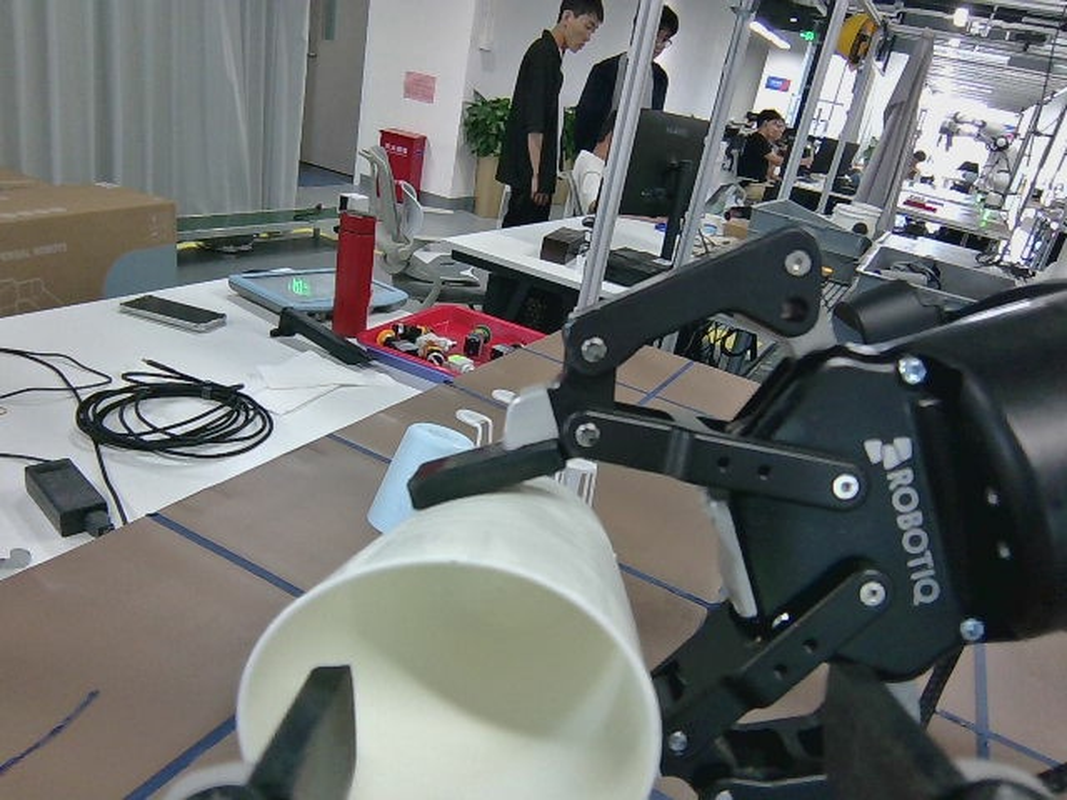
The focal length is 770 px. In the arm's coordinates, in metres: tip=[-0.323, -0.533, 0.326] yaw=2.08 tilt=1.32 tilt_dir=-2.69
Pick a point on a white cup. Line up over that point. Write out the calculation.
White cup: pixel (484, 632)
Going straight down, the gripper lands at: (580, 743)
Error right in the image ~ -0.024 m
Error up in the image ~ 0.019 m
Image right, in the arm's axes = (cos(yaw), sin(yaw)) = (cos(2.08), sin(2.08)) = (-0.487, 0.873)
Image up, in the arm's axes = (-sin(yaw), cos(yaw)) = (-0.873, -0.487)
Move = error right * image right + error up * image up = -0.024 * (-0.487, 0.873) + 0.019 * (-0.873, -0.487) = (-0.005, -0.030) m
Goal = tip + move = (-0.323, -0.533) + (-0.005, -0.030) = (-0.328, -0.563) m
Distance to move = sqrt((-0.005)**2 + (-0.030)**2) = 0.030 m
Lined up already (within 0.02 m)? 0.030 >= 0.02, so no
